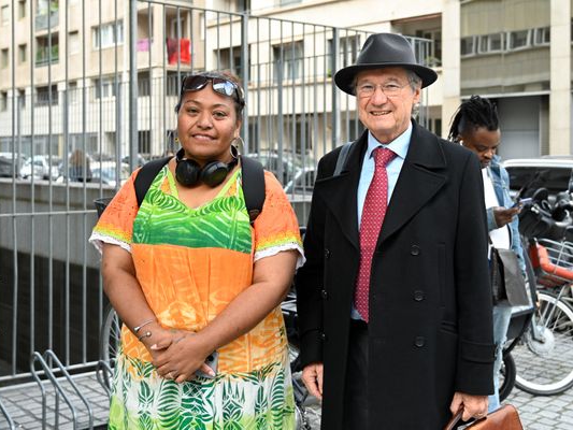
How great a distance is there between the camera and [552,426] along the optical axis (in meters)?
5.42

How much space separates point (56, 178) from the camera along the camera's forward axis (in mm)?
6394

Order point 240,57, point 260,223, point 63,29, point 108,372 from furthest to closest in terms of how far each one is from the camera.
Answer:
point 240,57 > point 63,29 > point 108,372 > point 260,223

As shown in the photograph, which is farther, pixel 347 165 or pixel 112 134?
pixel 112 134

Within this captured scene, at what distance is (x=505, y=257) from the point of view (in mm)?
3997

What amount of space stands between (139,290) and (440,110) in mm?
26145

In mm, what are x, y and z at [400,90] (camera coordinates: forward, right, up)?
(2704, 376, 410)

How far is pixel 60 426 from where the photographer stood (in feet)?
16.6

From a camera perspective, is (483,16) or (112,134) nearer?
(112,134)

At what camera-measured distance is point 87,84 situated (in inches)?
251

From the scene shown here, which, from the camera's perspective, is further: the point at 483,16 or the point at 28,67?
the point at 483,16

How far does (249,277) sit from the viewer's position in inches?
107

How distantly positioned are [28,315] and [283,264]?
6256 millimetres

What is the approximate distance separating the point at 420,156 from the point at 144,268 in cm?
99

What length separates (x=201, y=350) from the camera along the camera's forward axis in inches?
101

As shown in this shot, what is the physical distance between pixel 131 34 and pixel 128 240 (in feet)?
12.0

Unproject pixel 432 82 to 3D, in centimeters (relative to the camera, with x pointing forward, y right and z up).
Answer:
(288, 51, 47)

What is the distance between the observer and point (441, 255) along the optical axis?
2.63 meters

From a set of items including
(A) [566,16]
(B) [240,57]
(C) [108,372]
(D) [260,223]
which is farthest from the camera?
(A) [566,16]

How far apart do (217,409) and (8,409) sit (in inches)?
128

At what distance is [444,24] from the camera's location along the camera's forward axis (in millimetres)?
28720

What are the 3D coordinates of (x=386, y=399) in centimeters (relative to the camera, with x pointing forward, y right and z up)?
(265, 32, -60)

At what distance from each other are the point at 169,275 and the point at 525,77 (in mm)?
25626
